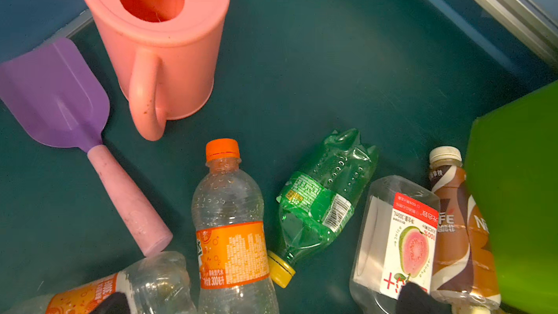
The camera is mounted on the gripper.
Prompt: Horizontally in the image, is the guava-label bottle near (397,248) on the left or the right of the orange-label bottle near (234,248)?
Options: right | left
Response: right

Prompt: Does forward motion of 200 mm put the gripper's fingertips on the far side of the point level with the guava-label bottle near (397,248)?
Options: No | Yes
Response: Yes

